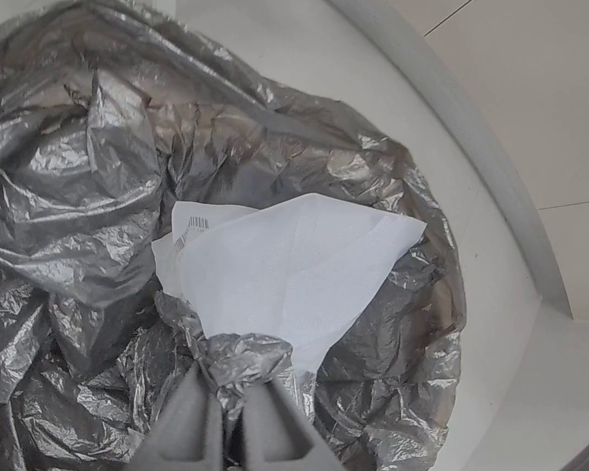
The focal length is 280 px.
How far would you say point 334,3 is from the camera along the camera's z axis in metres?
0.416

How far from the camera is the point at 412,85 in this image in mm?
489

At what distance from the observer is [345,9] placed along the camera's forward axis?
1.354ft

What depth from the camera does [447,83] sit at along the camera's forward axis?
1.323 feet

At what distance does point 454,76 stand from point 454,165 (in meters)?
0.199

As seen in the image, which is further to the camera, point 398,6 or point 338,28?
point 338,28

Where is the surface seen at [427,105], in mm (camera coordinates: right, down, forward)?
(263, -236, 502)

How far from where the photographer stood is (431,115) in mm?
511

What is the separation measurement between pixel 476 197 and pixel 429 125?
0.186 m

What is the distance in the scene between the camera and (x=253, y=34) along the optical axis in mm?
359

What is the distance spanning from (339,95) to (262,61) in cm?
13.2

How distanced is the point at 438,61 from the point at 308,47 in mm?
204

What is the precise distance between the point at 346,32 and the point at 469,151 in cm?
32.6

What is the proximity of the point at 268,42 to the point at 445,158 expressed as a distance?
0.387 meters

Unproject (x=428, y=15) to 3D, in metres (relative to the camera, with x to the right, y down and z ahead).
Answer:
(0.202, -0.288, 0.316)

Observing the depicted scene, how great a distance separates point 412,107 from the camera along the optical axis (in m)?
0.492

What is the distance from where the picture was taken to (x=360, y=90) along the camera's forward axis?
1.441ft

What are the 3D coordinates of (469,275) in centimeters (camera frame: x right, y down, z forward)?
(34.9, 8.3, 54.1)

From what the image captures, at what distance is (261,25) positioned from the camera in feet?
1.203
